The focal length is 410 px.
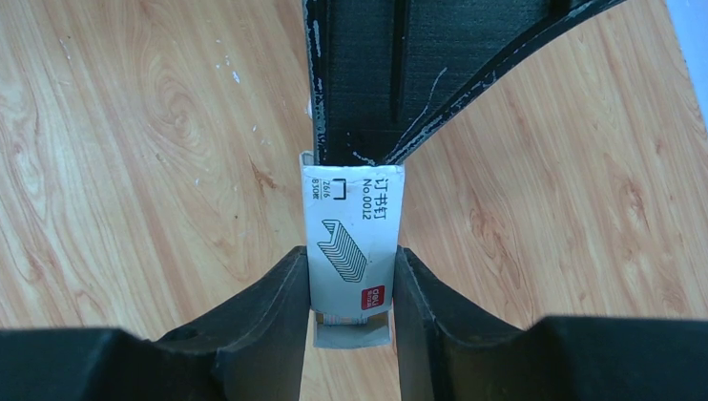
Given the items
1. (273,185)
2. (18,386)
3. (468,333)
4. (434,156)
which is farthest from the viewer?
(434,156)

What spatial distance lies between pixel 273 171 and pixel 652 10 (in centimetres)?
46.7

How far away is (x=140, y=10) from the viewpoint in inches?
10.57

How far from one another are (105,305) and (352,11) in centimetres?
23.6

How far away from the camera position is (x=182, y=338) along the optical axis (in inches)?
2.68

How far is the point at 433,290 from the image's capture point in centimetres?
9.8

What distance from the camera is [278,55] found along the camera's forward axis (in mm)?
300

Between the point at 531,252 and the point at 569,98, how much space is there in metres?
0.16

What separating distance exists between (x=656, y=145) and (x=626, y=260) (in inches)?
5.30

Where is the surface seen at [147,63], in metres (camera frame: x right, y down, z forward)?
(-0.136, -0.090, 0.267)

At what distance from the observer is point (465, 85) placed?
10.9cm

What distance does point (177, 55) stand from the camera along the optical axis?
274 mm

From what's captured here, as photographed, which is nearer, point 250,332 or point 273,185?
point 250,332

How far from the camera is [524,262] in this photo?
0.36m

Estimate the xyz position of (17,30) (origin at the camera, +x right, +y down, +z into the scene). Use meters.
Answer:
(-0.201, -0.102, 0.243)

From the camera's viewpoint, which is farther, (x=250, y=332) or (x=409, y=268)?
(x=409, y=268)

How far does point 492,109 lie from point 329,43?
0.29m

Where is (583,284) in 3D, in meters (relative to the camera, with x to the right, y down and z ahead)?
(0.218, 0.080, 0.387)

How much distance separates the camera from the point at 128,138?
0.849 ft

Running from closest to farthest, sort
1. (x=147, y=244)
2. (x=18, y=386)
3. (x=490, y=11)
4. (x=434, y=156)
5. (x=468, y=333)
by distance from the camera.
(x=18, y=386) → (x=468, y=333) → (x=490, y=11) → (x=147, y=244) → (x=434, y=156)

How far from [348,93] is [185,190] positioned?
0.19 metres

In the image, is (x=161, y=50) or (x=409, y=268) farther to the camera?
(x=161, y=50)

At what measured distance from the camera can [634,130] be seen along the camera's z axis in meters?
0.43
